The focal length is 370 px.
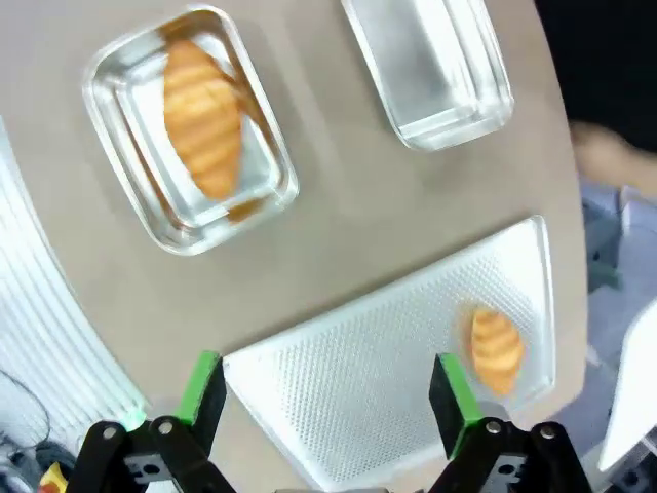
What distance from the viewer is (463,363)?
17.67 inches

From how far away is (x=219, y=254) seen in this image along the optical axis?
35.0cm

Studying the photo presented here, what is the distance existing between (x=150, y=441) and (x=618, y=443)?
112.3cm

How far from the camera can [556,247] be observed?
0.422 meters

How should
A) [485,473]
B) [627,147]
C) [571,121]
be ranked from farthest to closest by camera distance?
[571,121] > [627,147] > [485,473]

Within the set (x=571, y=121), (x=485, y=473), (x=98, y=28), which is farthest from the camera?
(x=571, y=121)

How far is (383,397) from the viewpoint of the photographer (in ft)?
1.449

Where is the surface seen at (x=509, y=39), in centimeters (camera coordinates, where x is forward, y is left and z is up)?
(32.8, -20.0, 23.7)

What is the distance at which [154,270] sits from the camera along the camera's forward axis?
34.3 cm

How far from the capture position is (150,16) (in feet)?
0.868

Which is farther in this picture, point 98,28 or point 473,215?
point 473,215

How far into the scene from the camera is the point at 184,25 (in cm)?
24.6

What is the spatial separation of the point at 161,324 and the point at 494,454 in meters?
0.360

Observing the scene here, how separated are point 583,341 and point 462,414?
0.557m

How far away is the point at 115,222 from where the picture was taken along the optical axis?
12.63 inches

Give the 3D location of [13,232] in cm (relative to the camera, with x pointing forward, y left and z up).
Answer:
(41.0, 47.2, 3.2)

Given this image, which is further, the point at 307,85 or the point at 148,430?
the point at 307,85

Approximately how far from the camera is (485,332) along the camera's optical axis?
0.400 meters

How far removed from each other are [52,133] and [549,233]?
1.887 feet

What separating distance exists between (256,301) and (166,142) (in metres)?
0.180

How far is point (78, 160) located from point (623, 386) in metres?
1.001

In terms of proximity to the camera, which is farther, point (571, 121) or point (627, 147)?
point (571, 121)

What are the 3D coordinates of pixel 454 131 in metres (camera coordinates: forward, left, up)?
(0.296, -0.108, 0.105)
